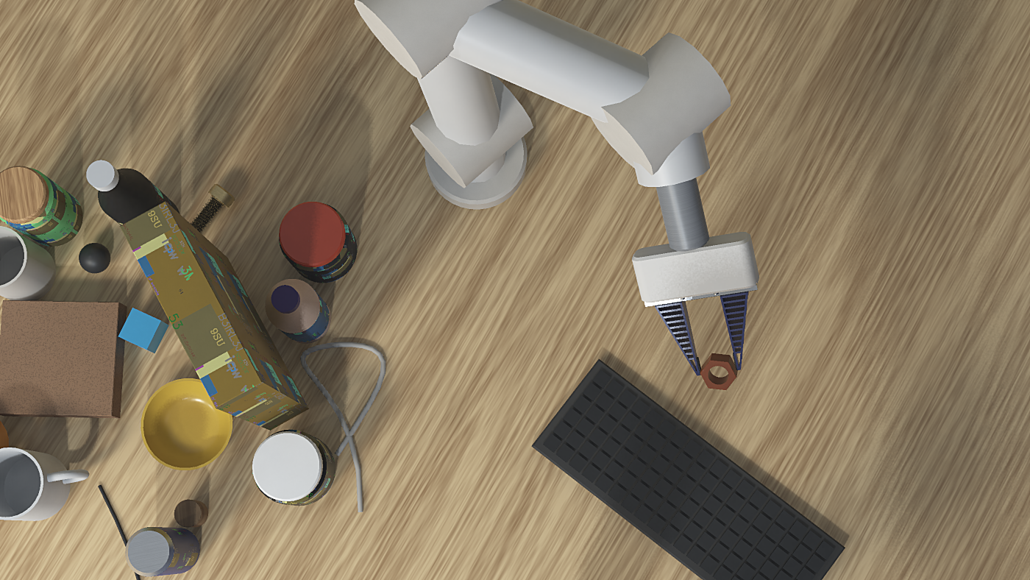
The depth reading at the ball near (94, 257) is 174 centimeters.
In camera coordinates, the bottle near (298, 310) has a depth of 163 centimeters.
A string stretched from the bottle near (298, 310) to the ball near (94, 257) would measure 29 centimeters.
